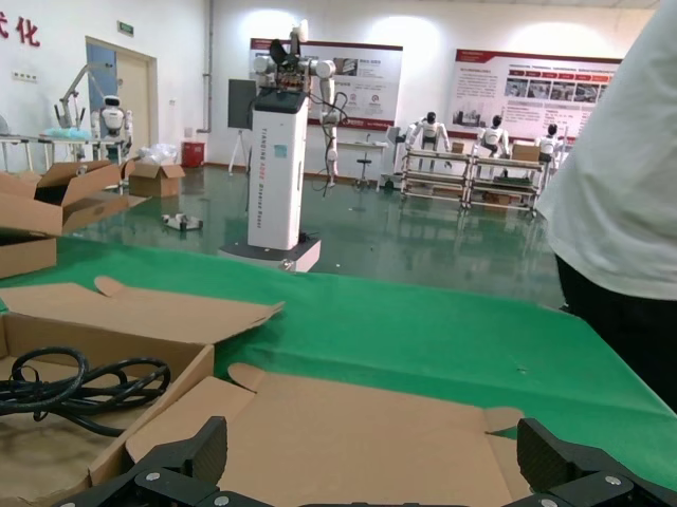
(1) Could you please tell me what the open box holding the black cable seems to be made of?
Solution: It seems to be made of brown cardboard.
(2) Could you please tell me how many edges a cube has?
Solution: Twelve edges
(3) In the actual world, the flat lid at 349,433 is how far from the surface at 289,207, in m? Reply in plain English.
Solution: Roughly 2.28 m.
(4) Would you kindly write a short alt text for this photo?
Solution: Open cardboard boxes sit on a covered table in a robotics workspace, with several robots in the background.
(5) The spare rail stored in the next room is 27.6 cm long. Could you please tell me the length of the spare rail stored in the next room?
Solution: The spare rail is 27.6 cm long.
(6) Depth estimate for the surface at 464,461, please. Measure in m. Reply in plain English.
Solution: I'd estimate 0.37 m.
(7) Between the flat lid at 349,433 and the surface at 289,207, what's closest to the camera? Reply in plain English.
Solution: That's the flat lid at 349,433.
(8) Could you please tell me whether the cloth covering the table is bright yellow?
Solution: No, the cloth on the table is green.
